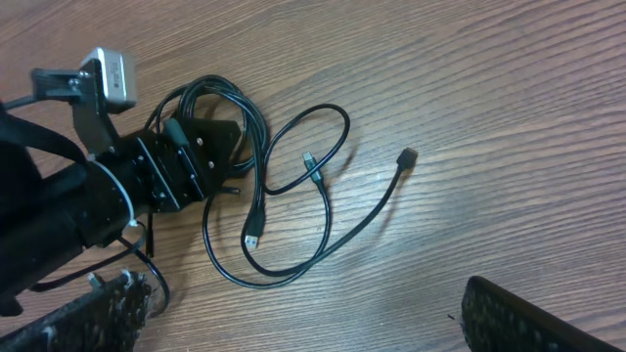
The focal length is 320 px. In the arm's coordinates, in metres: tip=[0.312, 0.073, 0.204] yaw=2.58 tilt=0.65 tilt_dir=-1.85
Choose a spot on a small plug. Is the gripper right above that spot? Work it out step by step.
Small plug: pixel (407, 159)
Where the gripper would land: (357, 254)
Gap right in the image: about 0.050 m
Gap up in the image: about 0.089 m
Image right, in the arm's axes = (cos(yaw), sin(yaw)) = (cos(2.58), sin(2.58)) = (-0.846, 0.533)
Image up, in the arm's axes = (-sin(yaw), cos(yaw)) = (-0.533, -0.846)
Move = gap right * image right + gap up * image up = 0.050 * (-0.846, 0.533) + 0.089 * (-0.533, -0.846) = (-0.090, -0.049) m
Goal = tip + move = (0.312, 0.073) + (-0.090, -0.049) = (0.222, 0.024) m
Length of the move = sqrt((-0.090)^2 + (-0.049)^2) = 0.102 m
Lined up (within 0.02 m)? 0.102 >= 0.02, so no
